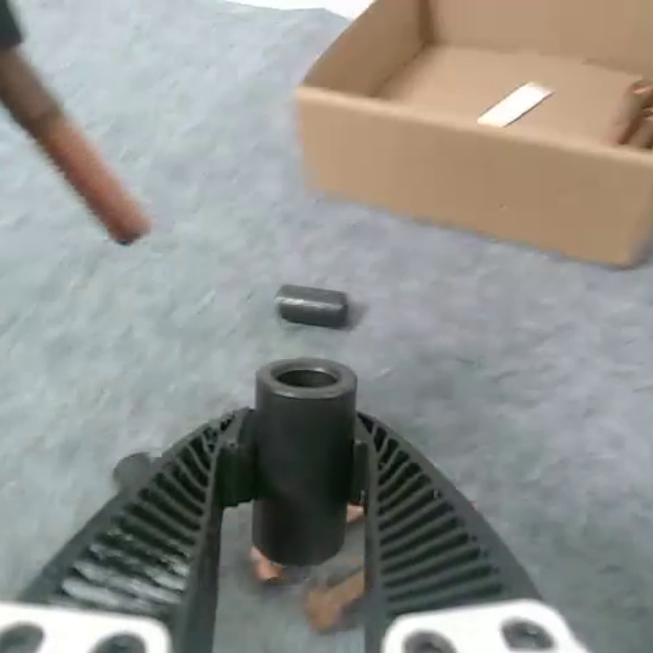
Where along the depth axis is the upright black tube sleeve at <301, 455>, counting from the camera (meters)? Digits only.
0.120
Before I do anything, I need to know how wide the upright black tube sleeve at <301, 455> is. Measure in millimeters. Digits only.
20
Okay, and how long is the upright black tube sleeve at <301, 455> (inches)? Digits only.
1.7
